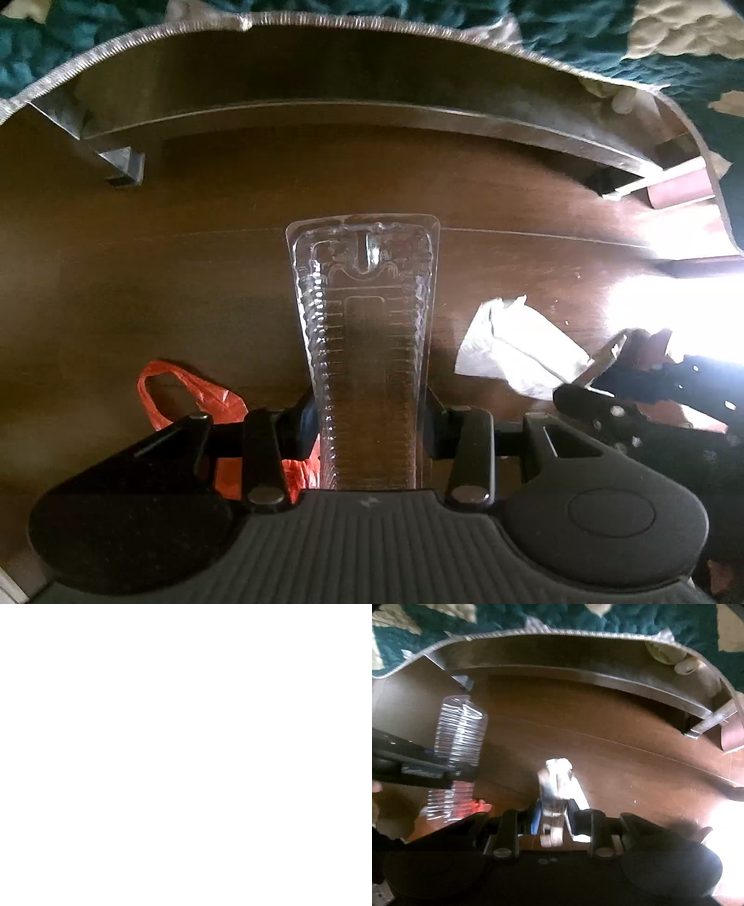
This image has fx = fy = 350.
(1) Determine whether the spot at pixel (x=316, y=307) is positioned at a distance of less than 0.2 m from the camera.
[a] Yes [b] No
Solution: a
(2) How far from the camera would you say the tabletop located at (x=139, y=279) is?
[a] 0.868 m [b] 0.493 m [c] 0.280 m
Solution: c
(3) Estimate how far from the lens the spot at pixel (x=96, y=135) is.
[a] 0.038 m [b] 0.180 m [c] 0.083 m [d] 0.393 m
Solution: b
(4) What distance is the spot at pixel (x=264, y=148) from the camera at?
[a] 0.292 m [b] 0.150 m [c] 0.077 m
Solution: a
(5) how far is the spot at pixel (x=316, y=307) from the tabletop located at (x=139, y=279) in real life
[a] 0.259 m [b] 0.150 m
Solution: a
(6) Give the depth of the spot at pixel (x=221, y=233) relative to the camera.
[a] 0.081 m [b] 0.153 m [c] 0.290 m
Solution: c
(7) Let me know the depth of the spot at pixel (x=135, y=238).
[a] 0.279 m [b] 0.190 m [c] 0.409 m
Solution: a
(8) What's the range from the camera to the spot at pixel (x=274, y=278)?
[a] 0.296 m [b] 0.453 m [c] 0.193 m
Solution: a
